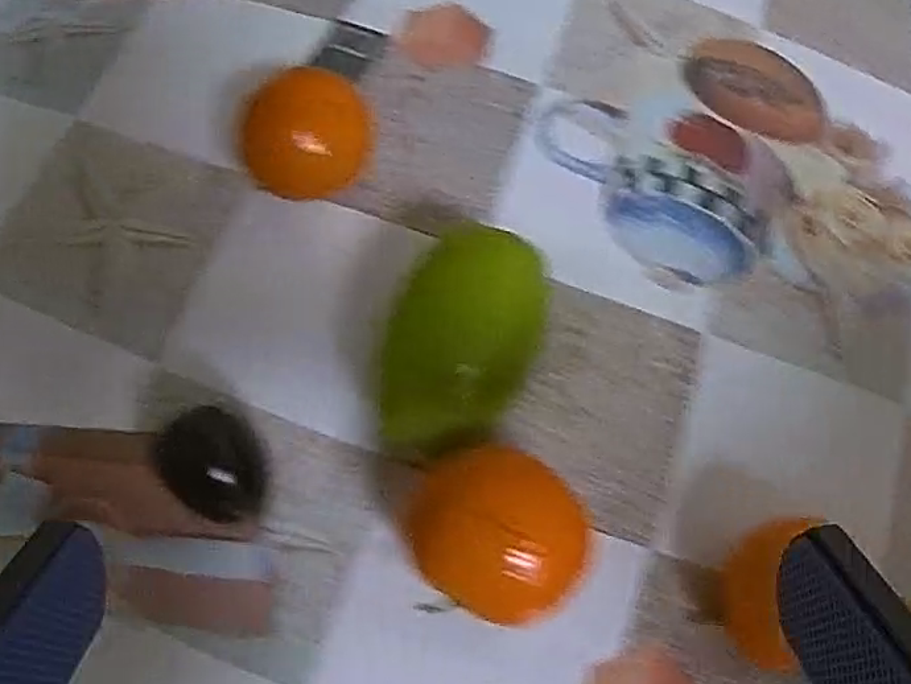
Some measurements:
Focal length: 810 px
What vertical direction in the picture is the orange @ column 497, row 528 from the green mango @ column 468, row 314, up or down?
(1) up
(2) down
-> (2)
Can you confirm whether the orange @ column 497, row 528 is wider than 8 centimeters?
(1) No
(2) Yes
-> (1)
